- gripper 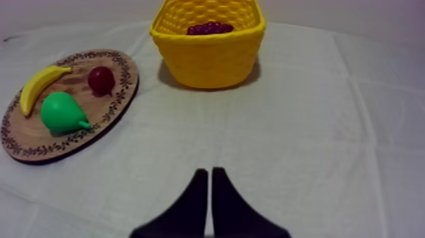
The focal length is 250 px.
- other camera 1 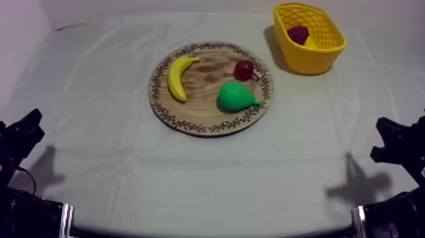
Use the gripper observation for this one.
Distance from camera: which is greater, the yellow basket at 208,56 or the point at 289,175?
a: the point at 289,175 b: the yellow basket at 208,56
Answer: b: the yellow basket at 208,56
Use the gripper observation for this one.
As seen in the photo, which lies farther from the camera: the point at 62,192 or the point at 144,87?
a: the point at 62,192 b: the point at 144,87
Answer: b: the point at 144,87
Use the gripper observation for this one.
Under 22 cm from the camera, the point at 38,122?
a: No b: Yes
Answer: a: No
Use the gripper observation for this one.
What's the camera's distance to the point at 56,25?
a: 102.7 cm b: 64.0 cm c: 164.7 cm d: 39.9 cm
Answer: b: 64.0 cm
